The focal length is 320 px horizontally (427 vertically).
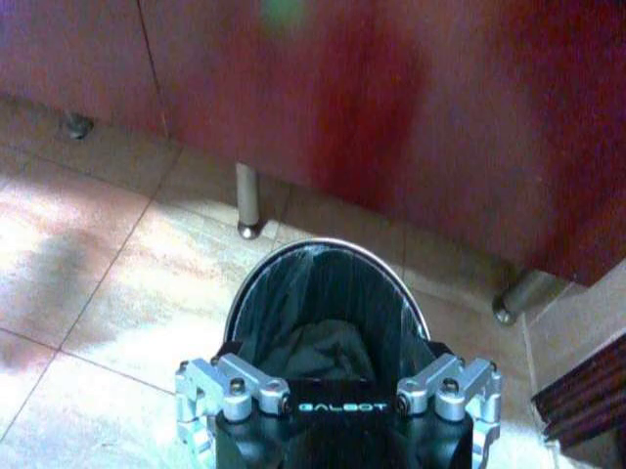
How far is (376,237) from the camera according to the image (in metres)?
0.787

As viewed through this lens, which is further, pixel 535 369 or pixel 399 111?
pixel 535 369

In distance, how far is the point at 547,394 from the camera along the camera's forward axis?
0.593 m

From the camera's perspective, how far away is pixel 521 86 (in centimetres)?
38.7

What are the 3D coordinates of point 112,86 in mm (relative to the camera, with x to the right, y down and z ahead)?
(-338, -194, 534)

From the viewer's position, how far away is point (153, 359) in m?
0.587

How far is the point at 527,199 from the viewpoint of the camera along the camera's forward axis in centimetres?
47.3

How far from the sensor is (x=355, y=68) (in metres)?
0.422

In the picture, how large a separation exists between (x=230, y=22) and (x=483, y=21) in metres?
0.313

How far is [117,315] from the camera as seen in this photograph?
2.027 ft

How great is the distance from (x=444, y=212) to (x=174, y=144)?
0.693 meters

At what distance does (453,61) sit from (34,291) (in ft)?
2.588

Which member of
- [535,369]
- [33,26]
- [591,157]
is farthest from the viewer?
[535,369]

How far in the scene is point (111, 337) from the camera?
23.45 inches

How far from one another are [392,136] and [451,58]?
109 millimetres

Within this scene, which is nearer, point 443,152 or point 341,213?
point 443,152

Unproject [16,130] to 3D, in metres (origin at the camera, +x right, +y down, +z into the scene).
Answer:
(-0.759, -0.210, 0.813)

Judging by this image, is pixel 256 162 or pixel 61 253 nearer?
pixel 256 162

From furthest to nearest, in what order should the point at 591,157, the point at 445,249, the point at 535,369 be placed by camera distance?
the point at 445,249 → the point at 535,369 → the point at 591,157

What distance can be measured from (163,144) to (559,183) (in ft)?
2.820

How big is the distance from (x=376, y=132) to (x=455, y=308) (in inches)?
16.32

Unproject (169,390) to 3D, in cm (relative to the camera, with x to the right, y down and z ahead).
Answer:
(-25.7, 20.0, 56.6)

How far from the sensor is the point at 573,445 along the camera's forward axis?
55.3 centimetres
